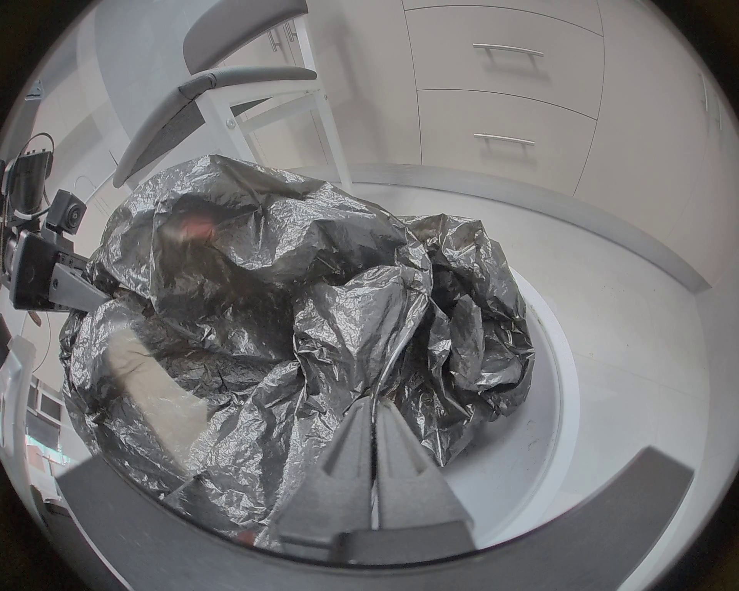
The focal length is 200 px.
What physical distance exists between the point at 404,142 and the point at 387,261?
573mm

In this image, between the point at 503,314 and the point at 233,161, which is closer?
the point at 233,161

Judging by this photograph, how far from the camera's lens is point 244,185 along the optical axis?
0.088 meters

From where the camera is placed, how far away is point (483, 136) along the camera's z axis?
1.238 feet

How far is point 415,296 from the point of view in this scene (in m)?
0.128

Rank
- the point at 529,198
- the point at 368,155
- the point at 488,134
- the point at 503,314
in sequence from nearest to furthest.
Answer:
the point at 503,314, the point at 488,134, the point at 529,198, the point at 368,155

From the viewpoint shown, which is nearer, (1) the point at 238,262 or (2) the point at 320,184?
(1) the point at 238,262

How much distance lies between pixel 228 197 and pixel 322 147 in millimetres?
761

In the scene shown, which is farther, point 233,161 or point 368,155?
point 368,155

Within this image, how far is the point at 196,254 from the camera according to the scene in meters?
0.085

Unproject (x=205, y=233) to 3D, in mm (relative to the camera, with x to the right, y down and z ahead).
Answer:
(-88, -34, 85)

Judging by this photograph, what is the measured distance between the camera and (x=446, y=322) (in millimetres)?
138

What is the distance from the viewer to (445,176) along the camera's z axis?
571mm

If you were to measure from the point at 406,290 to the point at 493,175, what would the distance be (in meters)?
0.579

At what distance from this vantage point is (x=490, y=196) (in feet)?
1.821

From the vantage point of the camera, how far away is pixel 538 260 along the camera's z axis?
0.399 m

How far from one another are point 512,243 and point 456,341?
18.49 inches

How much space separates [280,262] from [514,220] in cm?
65.4

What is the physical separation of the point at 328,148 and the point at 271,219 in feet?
2.445

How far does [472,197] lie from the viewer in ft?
1.924

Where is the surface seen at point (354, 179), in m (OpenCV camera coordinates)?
(-0.064, -0.496, 0.772)

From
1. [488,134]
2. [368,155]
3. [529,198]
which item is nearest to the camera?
[488,134]

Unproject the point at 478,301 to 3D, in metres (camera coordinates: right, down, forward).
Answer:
(0.083, 0.004, 0.141)
